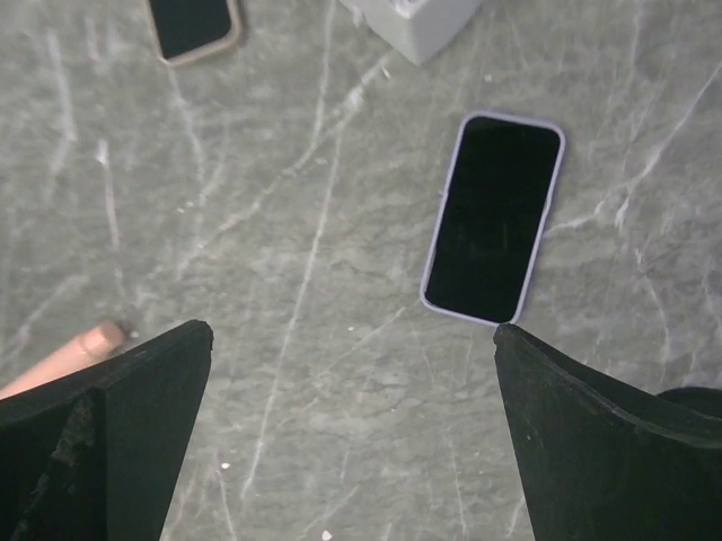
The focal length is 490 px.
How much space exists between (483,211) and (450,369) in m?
0.125

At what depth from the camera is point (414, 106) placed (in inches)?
14.68

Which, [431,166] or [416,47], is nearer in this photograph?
[416,47]

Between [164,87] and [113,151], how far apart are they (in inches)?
2.91

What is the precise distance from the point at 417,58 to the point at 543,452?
0.319 meters

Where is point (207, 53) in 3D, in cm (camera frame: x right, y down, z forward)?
(-12.5, -17.7, 39.8)

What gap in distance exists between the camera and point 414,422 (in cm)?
39.2

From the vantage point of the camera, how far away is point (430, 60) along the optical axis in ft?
1.206

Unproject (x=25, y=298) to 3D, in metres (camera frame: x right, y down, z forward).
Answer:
(-0.319, 0.026, 0.466)

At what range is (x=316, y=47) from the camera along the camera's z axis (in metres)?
0.386

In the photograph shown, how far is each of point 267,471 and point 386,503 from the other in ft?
0.345

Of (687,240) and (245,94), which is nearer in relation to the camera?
(687,240)

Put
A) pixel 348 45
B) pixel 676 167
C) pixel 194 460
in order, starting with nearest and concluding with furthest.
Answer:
pixel 676 167 < pixel 348 45 < pixel 194 460

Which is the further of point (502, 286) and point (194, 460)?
point (194, 460)

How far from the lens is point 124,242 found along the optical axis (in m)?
0.438

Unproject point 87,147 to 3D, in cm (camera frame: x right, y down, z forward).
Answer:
(-24.5, -11.1, 43.9)

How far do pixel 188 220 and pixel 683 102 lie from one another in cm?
38.9

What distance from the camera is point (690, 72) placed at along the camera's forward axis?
1.085ft

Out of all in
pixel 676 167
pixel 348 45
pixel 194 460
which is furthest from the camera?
pixel 194 460

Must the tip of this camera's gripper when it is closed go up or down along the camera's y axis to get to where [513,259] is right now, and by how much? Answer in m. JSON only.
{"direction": "up", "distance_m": 0.026}

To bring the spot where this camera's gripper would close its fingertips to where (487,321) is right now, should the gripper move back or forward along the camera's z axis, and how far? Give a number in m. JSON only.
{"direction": "forward", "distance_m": 0.210}

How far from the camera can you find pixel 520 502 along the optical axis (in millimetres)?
378

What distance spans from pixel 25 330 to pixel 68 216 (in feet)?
0.396

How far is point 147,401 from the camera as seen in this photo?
10.9 centimetres

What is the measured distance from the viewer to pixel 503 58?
1.169ft

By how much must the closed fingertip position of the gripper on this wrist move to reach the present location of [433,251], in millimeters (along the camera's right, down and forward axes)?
(58, -32, 218)

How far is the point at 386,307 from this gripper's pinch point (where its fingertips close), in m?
0.242
